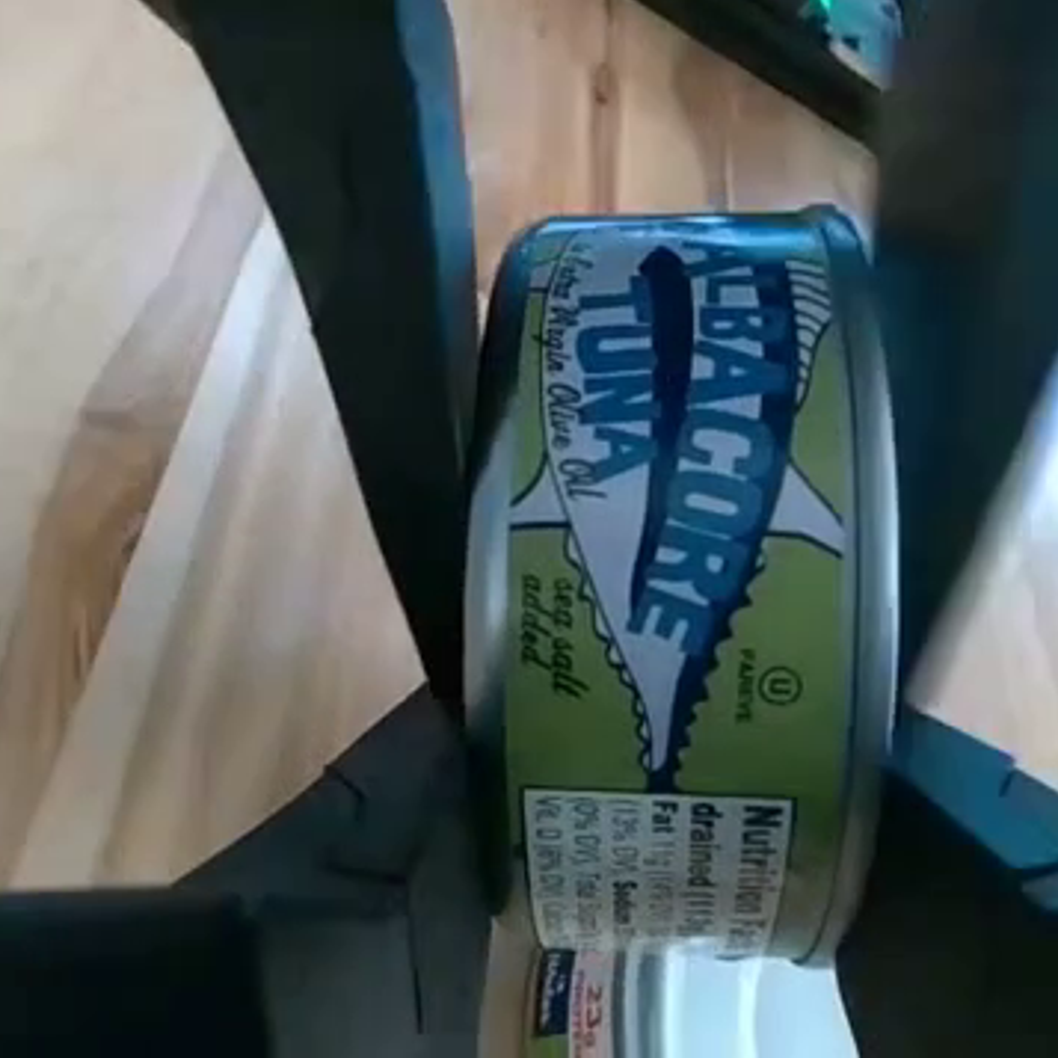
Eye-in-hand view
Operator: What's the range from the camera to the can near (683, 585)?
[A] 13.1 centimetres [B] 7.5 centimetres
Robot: B
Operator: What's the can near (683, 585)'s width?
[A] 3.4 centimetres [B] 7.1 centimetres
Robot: A
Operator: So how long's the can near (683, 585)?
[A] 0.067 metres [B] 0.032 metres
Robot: A
